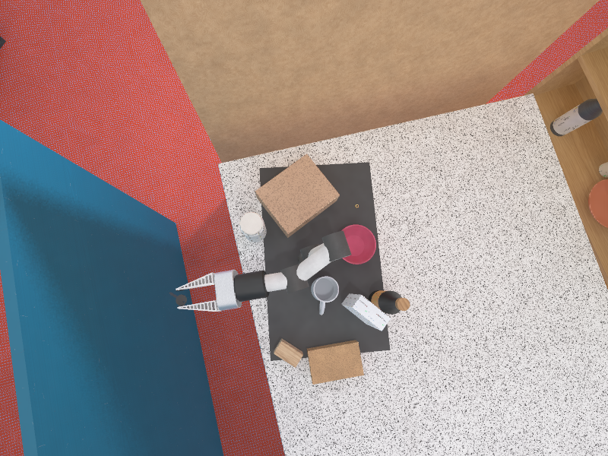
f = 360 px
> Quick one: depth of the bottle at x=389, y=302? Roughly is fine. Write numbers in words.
Eighty-nine centimetres
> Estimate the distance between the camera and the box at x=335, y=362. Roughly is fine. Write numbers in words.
Ninety-eight centimetres
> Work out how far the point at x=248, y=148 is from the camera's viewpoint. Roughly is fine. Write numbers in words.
One hundred twenty-nine centimetres
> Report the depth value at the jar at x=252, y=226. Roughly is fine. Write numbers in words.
Ninety-three centimetres
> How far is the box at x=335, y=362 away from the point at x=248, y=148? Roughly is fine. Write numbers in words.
Seventy-nine centimetres
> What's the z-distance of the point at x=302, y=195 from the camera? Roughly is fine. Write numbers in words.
One hundred two centimetres
